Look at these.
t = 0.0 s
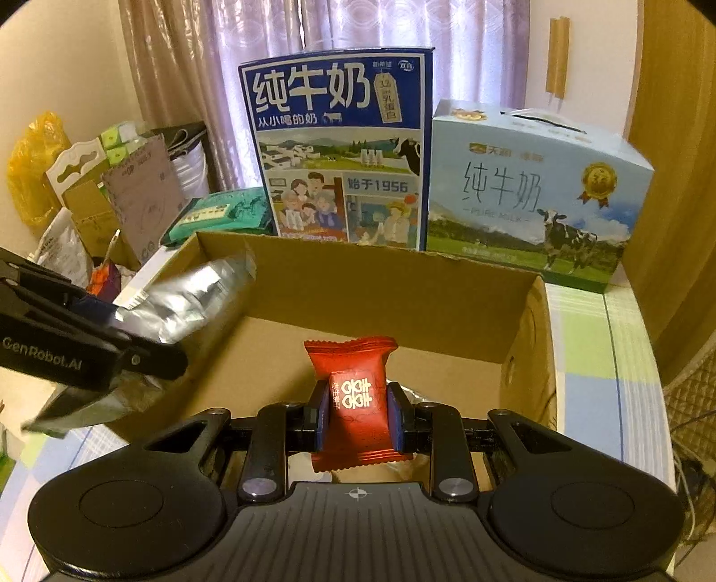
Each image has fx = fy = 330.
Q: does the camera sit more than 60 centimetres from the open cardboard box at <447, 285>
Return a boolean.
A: False
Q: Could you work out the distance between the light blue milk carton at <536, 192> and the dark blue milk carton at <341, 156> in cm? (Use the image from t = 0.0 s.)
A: Roughly 23.6 centimetres.
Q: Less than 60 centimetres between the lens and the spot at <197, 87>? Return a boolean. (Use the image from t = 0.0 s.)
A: False
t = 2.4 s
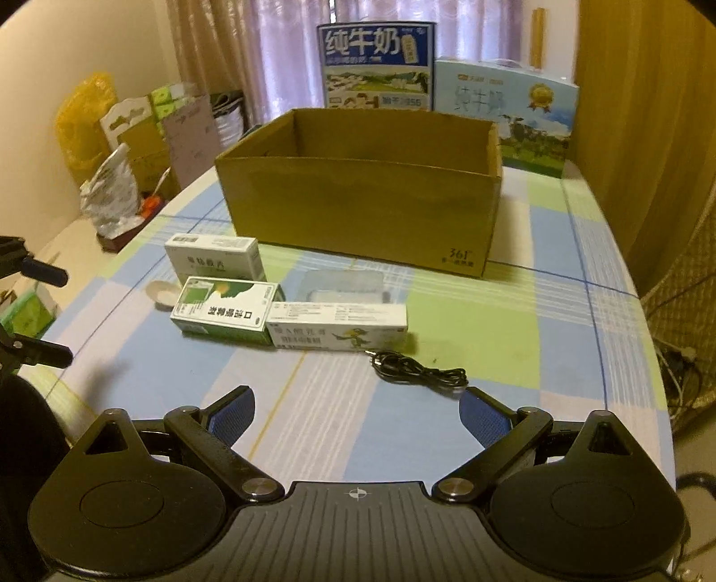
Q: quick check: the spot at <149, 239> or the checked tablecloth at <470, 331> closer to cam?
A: The checked tablecloth at <470, 331>.
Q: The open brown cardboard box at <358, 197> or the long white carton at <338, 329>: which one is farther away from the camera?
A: The open brown cardboard box.
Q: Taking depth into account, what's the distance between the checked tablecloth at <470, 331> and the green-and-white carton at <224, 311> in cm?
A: Roughly 24.6 centimetres.
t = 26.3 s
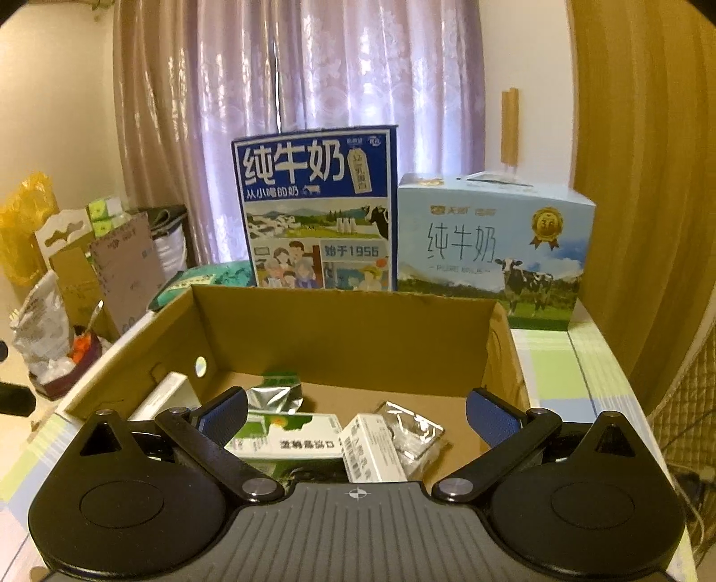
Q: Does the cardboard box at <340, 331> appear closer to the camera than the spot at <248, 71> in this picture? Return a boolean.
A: True
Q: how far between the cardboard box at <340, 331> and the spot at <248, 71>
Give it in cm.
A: Roughly 136.6 centimetres.
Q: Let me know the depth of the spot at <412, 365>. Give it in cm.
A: Roughly 35.0 centimetres.
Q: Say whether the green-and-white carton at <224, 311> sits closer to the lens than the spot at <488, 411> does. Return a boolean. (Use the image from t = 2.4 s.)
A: False
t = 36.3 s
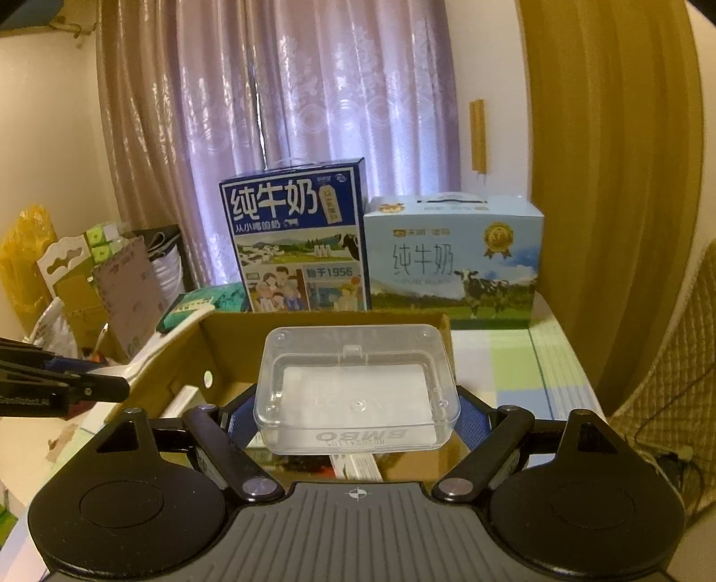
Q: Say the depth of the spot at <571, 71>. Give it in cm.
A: Roughly 40.2 centimetres.
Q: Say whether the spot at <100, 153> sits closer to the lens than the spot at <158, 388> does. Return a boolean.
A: False
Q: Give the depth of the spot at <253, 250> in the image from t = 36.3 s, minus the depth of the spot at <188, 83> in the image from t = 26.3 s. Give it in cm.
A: -60.1 centimetres.
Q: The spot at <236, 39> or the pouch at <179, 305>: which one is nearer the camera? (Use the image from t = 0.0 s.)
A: The pouch at <179, 305>.
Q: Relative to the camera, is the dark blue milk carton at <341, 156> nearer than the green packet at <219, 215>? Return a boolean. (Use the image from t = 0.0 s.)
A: True
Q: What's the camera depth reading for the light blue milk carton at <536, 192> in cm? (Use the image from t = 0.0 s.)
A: Roughly 32.9 centimetres.
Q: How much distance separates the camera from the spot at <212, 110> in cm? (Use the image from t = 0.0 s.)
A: Roughly 121.9 centimetres.
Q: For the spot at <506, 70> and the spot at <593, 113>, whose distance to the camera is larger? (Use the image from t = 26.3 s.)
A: The spot at <506, 70>.
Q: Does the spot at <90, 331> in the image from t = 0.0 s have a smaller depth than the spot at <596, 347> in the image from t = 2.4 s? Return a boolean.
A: True
